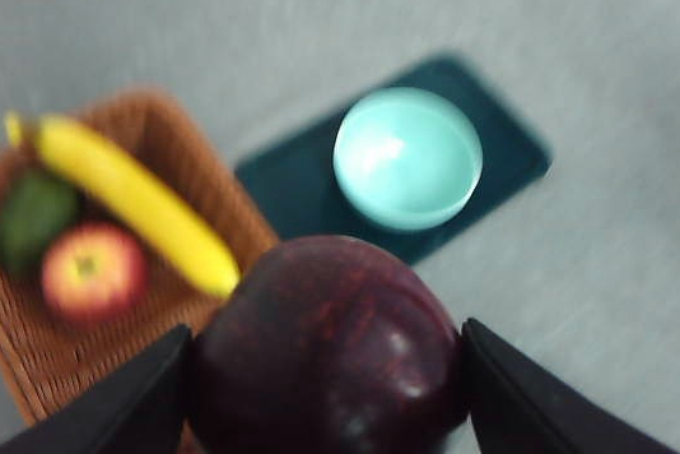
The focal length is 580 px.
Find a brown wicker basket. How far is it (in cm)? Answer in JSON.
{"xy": [49, 361], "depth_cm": 40.6}
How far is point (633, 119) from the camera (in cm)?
58.2
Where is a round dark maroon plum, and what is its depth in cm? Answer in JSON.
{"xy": [329, 395], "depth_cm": 10.0}
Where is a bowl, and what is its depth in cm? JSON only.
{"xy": [409, 157], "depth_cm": 52.8}
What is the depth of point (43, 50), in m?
0.555
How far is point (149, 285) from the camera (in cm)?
45.4
